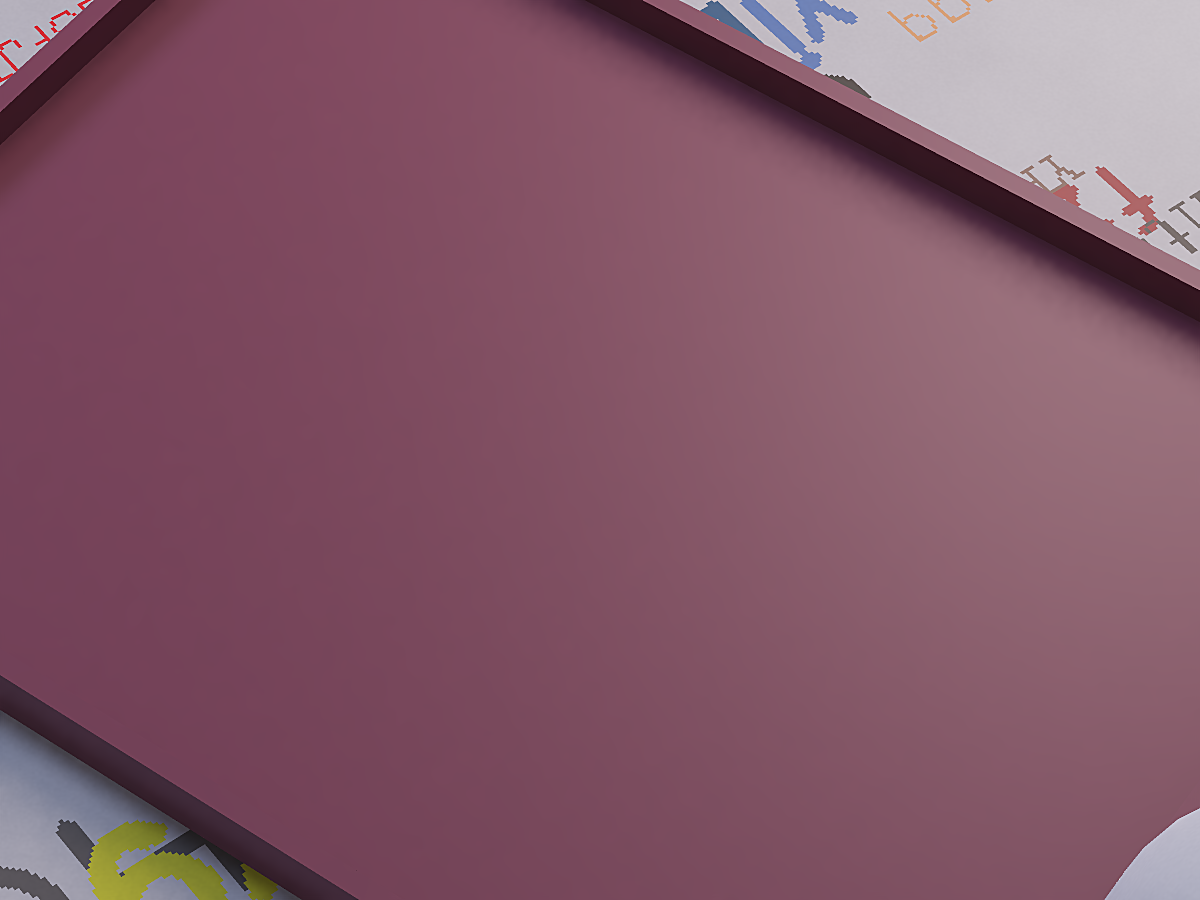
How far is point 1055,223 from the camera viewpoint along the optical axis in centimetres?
68.0

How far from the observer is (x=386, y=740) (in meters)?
0.621

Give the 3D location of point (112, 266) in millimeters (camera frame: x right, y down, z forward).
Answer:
(-80, -30, 676)

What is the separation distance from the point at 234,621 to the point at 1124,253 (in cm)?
15.9

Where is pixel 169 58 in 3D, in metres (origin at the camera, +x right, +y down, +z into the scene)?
(-0.074, -0.067, 0.705)

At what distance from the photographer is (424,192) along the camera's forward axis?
2.256 feet

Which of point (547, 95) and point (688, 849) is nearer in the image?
point (688, 849)

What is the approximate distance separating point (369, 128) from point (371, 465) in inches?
2.83

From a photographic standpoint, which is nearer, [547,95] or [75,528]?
[75,528]

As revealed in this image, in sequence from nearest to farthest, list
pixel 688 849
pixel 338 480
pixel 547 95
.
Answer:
1. pixel 688 849
2. pixel 338 480
3. pixel 547 95

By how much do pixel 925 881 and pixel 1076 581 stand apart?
2.40 inches

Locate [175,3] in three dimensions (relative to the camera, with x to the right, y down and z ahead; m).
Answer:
(-0.073, -0.077, 0.713)

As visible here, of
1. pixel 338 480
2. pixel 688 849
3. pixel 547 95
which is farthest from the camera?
pixel 547 95

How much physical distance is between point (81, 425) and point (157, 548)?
0.028m

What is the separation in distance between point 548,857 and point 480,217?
0.125 metres

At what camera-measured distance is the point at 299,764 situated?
2.026ft

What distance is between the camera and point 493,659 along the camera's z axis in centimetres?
63.0

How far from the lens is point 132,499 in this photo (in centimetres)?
64.7

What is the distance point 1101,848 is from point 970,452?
0.076m

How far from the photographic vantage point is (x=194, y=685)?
0.626 metres

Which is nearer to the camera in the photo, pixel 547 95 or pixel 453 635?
pixel 453 635

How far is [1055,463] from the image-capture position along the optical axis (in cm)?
65.6

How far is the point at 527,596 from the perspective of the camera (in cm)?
63.8
